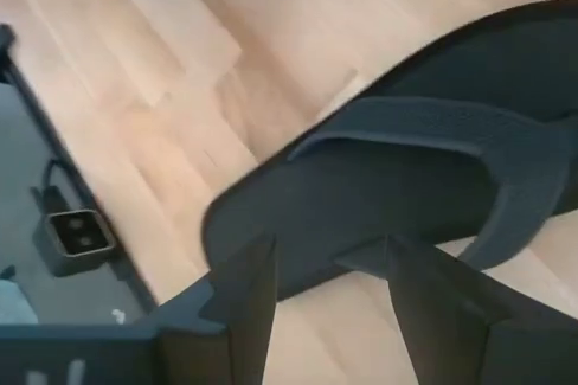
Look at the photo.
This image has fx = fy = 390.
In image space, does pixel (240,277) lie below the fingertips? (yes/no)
Yes
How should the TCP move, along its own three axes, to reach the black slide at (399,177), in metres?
Right by 0.045 metres, down by 0.022 metres, forward by 0.106 metres
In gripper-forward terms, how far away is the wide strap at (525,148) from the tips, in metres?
0.072 metres
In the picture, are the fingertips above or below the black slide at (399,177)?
Below
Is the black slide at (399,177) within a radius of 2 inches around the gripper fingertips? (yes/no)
No
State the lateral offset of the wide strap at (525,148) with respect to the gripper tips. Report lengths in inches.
Right by 3.6 inches
